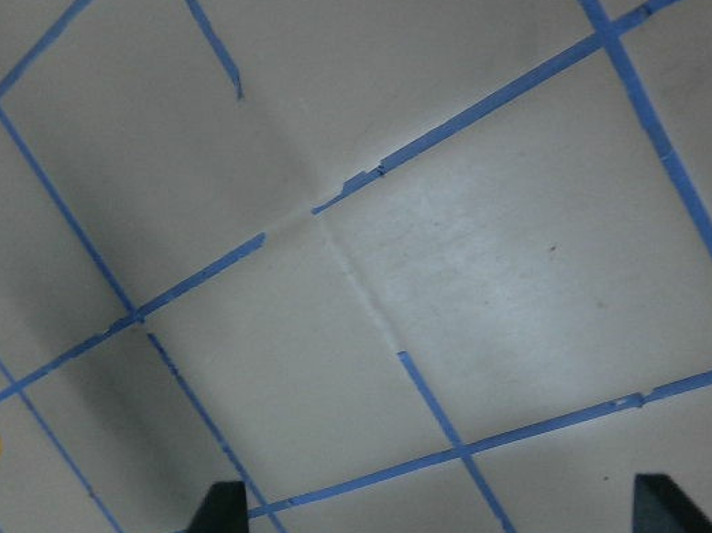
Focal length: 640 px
The surface at x=86, y=361 is how far from the camera? Reply in plain English.
Answer: The camera is 69.6 centimetres from the surface at x=86, y=361.
Tell me how far into the scene the surface at x=401, y=336 sits, measured from the camera. Reply in plain English.
Answer: That's 52.2 centimetres.
Which is closer to the camera if you compare the surface at x=455, y=264 and the surface at x=160, y=417? Reply in plain English.
Answer: The surface at x=455, y=264 is the nearer one.
Please report the distance between the lens and the surface at x=202, y=340. Reply in plain English.
Answer: Close to 61.5 centimetres.
dist the surface at x=160, y=417 to the surface at x=401, y=336? Reply in plain English.
Answer: Around 30.7 centimetres.
What's the camera depth reading for the surface at x=340, y=112? Reply in plain English.
Answer: The depth is 47.2 centimetres.
How far off is the surface at x=202, y=340 from the surface at x=340, y=112? Reply in plain English.
Answer: About 27.0 centimetres.
